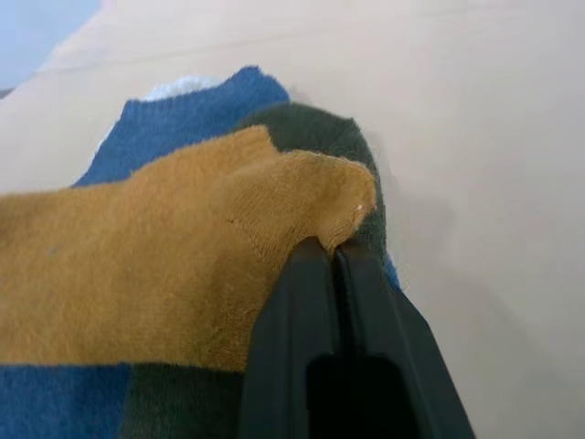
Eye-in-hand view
Tell me the distance between pixel x=172, y=398 and the top mustard sock seen at x=155, y=275. Reply in plain English. -> 3.3 cm
What depth would a depth sensor at the camera report for the top mustard sock seen at x=155, y=275? Reply in plain English. -> Somewhere near 10.2 cm.
Relative to the camera, is pixel x=356, y=353 nearer than pixel x=452, y=228? True or false? -> true
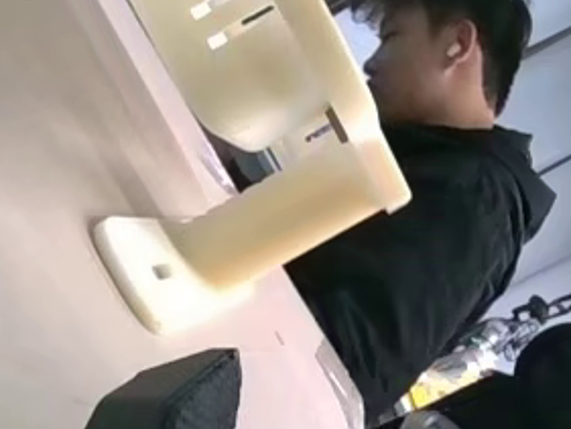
Tell me the distance between pixel x=405, y=11 and pixel x=179, y=379. Reply in plain English. -> 96.0 cm
What depth would a depth sensor at the camera report for pixel x=161, y=184? Reply in plain English. -> Somewhere near 41.4 cm.
Relative to the camera, is pixel x=179, y=155 nearer than pixel x=122, y=358? True or false? -> false
